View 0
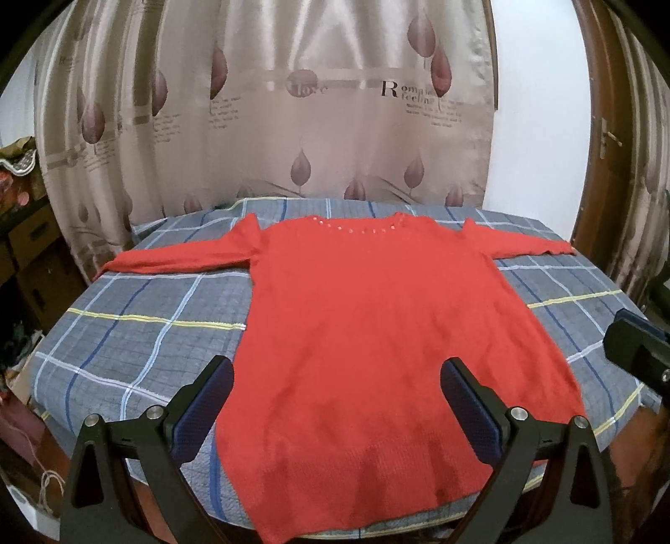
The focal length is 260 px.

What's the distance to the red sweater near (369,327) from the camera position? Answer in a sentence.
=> In this image, the depth of the red sweater near (369,327) is roughly 0.263 metres.
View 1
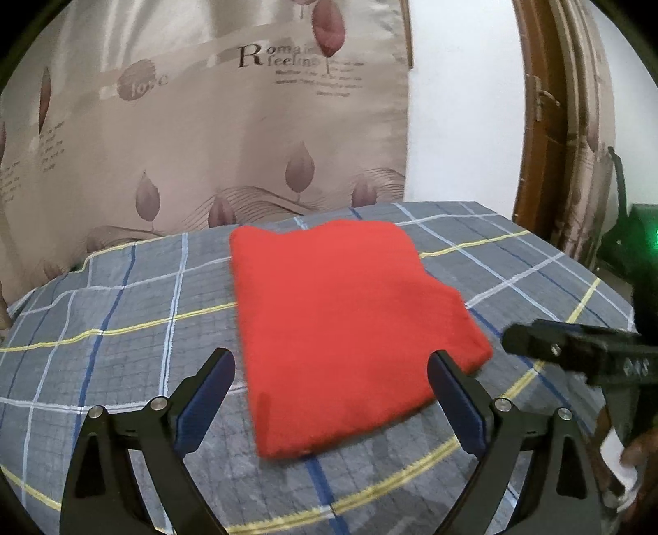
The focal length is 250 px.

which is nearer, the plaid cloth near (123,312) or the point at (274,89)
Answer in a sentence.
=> Of the plaid cloth near (123,312) and the point at (274,89), the shallower in depth is the plaid cloth near (123,312).
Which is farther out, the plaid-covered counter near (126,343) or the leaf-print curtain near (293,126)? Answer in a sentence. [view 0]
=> Of the plaid-covered counter near (126,343) and the leaf-print curtain near (293,126), the one with the larger depth is the leaf-print curtain.
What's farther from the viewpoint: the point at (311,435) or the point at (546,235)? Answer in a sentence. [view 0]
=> Comparing the point at (546,235) and the point at (311,435), the more distant object is the point at (546,235).
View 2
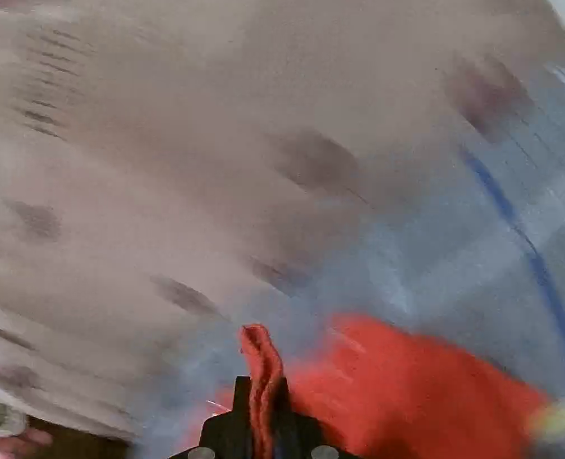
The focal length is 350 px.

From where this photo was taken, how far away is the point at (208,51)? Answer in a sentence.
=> Measured from the camera, the point at (208,51) is 0.208 metres away.
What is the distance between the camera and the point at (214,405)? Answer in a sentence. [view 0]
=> The camera is separated from the point at (214,405) by 0.082 metres.
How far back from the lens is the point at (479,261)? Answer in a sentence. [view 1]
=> The camera is separated from the point at (479,261) by 0.346 metres.
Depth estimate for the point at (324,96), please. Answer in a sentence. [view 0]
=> Looking through the camera, the point at (324,96) is about 0.489 metres away.
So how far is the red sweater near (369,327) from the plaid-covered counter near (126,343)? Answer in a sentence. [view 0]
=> The plaid-covered counter near (126,343) lies at a distance from the red sweater near (369,327) of about 0.288 metres.
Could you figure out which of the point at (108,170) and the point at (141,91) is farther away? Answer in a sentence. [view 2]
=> Ranking the point at (108,170) and the point at (141,91) by depth, the farther comes out as the point at (108,170).
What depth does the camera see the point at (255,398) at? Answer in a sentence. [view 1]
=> The camera depth at the point at (255,398) is 0.142 metres.
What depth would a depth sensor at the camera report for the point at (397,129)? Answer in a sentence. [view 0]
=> The estimated depth of the point at (397,129) from the camera is 0.521 metres.
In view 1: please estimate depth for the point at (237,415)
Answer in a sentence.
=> The photo places the point at (237,415) at a depth of 0.154 metres.
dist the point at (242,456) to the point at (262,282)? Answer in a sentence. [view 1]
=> A string stretched from the point at (242,456) to the point at (262,282) would measure 0.156 metres.
